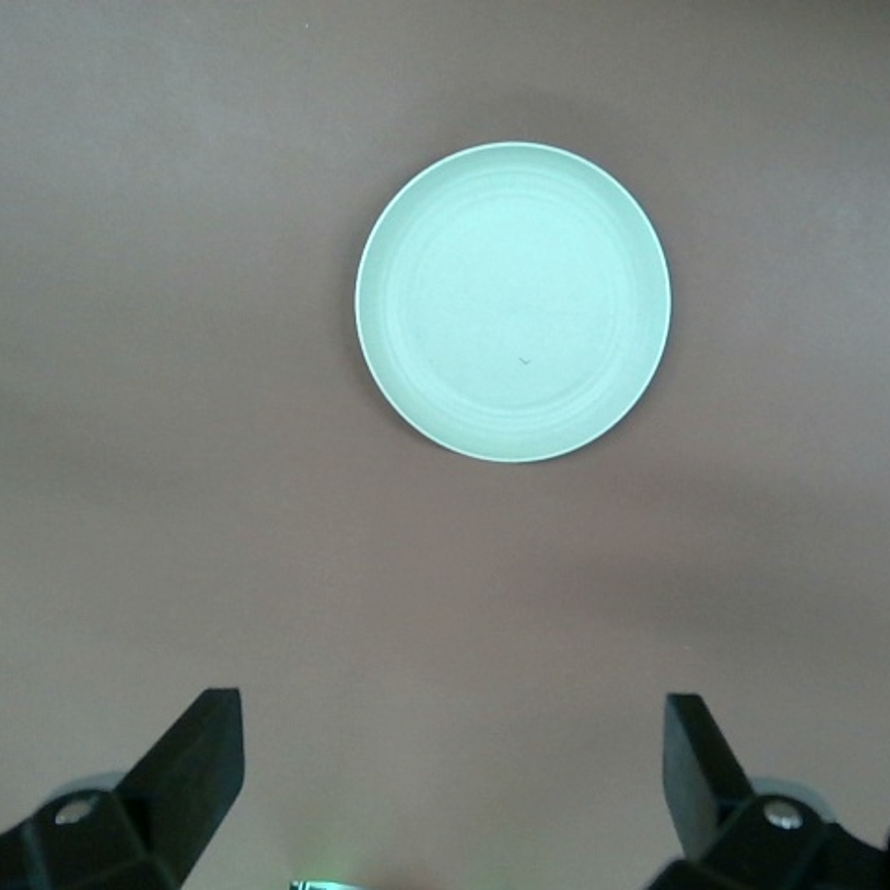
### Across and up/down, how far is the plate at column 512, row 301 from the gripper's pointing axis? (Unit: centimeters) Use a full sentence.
To line the gripper up with the plate at column 512, row 301 in its own frame, it should move 1.8 centimeters right and 12.4 centimeters up.

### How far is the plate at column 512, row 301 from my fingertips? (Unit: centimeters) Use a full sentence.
The straight-line distance between the gripper tips and the plate at column 512, row 301 is 39.8 centimeters.

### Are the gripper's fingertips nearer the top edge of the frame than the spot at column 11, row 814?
Yes.

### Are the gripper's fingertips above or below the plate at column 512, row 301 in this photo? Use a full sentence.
In the photo, the gripper's fingertips are below the plate at column 512, row 301.

